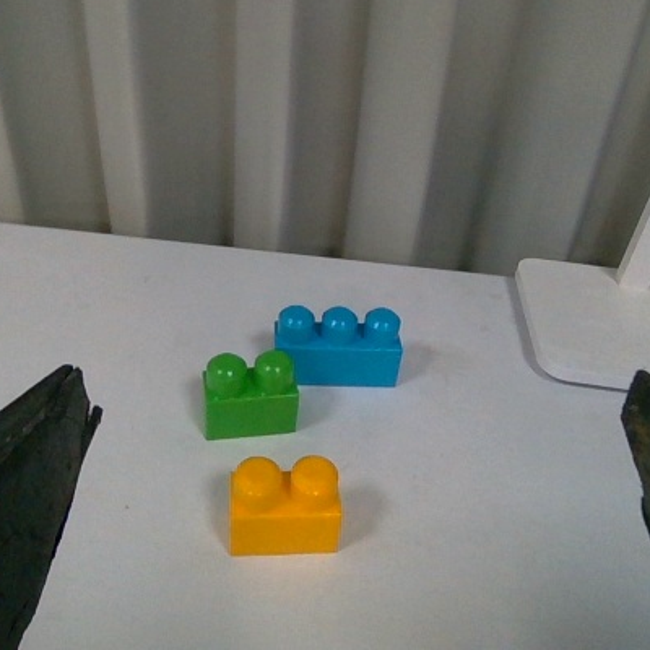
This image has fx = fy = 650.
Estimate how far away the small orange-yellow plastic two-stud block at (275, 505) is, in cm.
36.6
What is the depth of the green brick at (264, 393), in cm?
44.5
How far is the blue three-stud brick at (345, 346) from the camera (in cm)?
49.0
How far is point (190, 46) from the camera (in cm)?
63.6
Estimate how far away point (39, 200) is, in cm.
74.5
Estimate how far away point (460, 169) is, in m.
0.68
